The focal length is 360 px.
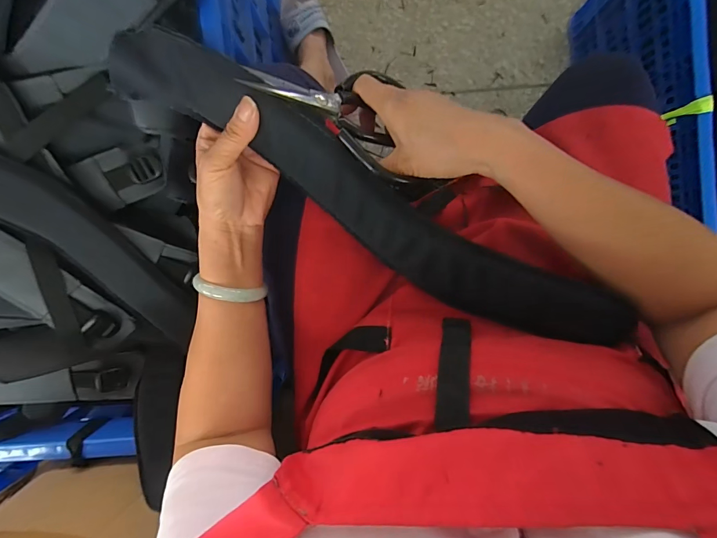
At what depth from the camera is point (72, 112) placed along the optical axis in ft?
1.349

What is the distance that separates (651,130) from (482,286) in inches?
9.42

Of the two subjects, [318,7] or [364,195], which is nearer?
[364,195]

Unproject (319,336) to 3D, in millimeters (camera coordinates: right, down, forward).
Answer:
(-40, 71, 373)

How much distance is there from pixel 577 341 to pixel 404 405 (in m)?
0.161

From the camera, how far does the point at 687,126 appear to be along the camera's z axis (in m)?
0.498

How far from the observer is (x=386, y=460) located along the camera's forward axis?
0.697 ft

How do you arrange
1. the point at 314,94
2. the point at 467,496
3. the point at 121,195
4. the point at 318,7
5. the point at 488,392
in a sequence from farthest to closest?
the point at 318,7
the point at 121,195
the point at 314,94
the point at 488,392
the point at 467,496

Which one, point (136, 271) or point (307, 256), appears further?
point (136, 271)

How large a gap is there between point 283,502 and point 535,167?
11.43 inches

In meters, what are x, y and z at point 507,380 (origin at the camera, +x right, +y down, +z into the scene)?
(0.113, 0.085, 0.270)

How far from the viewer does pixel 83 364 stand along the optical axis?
49.0cm

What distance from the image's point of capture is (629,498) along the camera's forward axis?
174 millimetres

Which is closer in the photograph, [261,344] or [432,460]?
[432,460]

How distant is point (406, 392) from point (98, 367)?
17.79 inches

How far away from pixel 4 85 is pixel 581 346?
640 mm

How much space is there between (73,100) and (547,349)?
565 millimetres

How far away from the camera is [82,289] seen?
0.451 metres

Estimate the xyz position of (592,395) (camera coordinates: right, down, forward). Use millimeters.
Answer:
(171, 93, 260)

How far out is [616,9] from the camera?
24.11 inches

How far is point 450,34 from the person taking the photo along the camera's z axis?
762mm

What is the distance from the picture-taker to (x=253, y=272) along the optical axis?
34.7 cm

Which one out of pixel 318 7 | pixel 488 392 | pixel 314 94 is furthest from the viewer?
pixel 318 7
